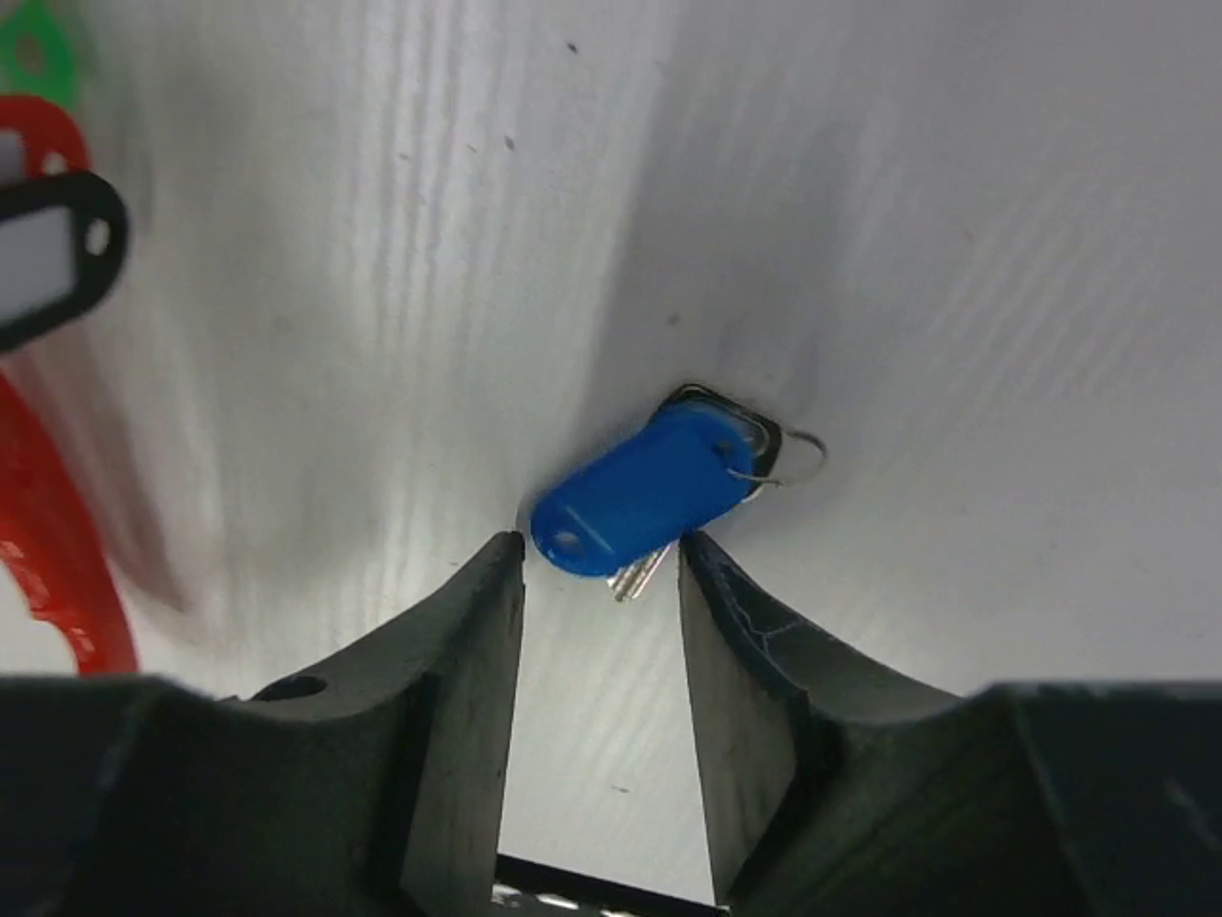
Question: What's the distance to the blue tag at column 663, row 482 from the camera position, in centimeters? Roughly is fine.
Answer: 13 centimeters

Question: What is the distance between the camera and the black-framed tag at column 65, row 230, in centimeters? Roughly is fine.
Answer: 10 centimeters

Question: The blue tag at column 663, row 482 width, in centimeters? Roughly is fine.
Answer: 2 centimeters

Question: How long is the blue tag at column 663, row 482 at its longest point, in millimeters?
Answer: 45 millimeters

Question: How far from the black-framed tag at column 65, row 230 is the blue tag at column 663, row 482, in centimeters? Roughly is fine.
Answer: 10 centimeters

